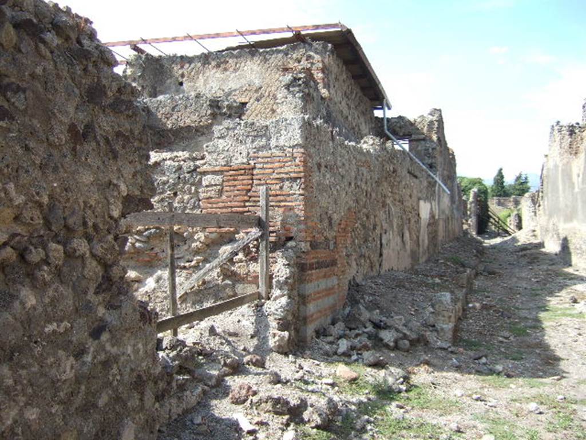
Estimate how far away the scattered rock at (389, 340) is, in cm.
601.2
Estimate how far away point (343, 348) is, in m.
5.53
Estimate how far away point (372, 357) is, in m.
5.29
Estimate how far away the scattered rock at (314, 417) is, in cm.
366.0
